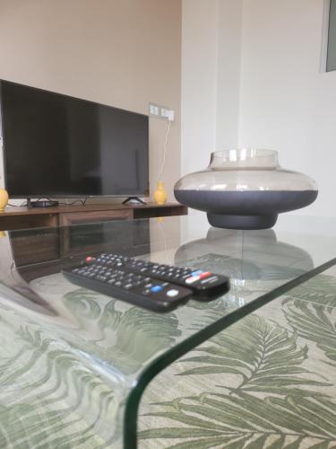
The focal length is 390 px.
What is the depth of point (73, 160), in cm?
225.4
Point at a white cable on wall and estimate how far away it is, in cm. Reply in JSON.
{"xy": [164, 152], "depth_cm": 312.2}
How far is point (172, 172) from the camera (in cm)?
321.6
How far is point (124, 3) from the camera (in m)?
2.701
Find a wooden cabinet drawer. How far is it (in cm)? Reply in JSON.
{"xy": [93, 216], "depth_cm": 215.5}
